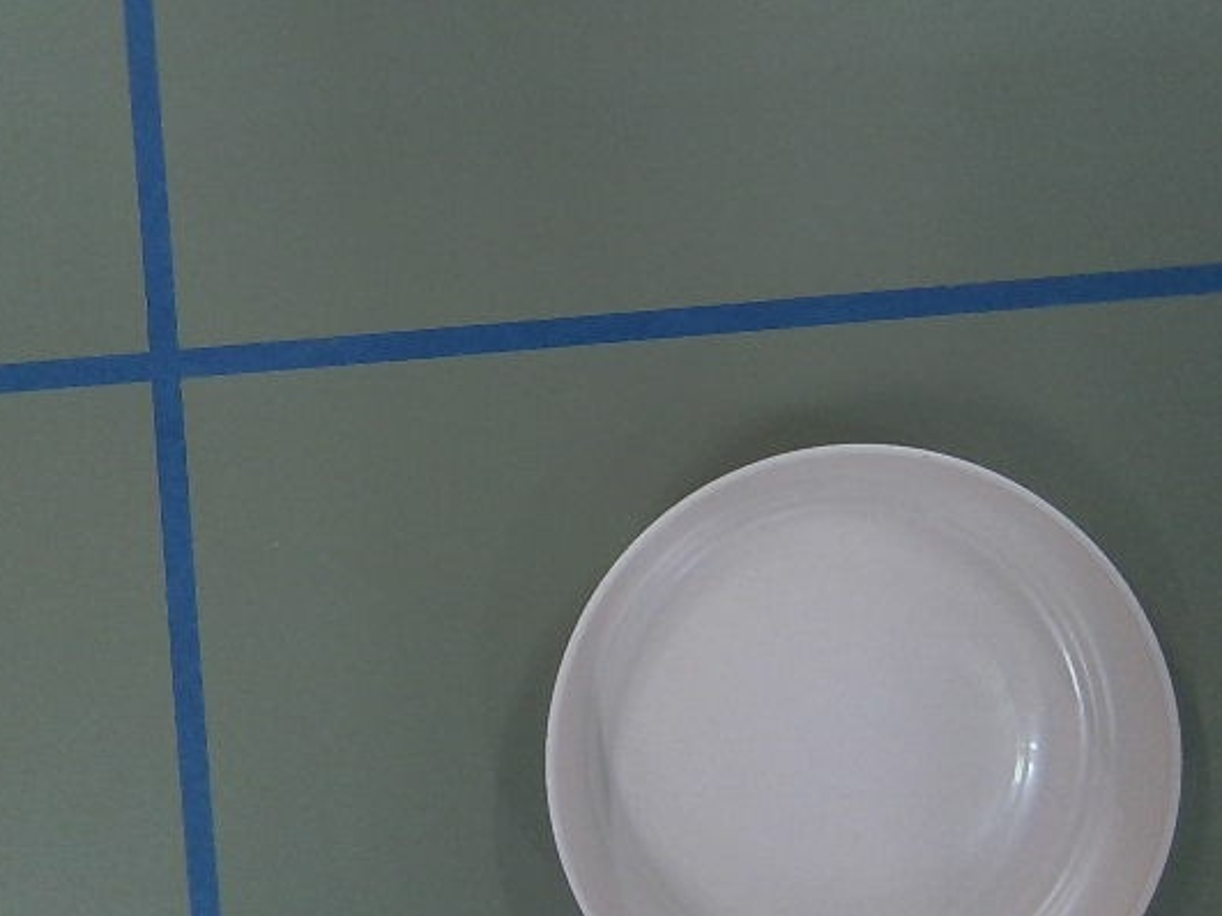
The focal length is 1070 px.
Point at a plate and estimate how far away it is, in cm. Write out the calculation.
Pixel: (866, 733)
Endpoints: (551, 718), (1177, 718)
Size in pixels = 1177 - 551 = 626 px
Actual size ≈ 19.8 cm
Depth = focal length * actual size / size in pixels = 1070 * 19.8 / 626 = 33.8 cm
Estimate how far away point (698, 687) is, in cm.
36.0
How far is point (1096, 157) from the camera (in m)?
0.367
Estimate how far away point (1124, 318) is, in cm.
36.5
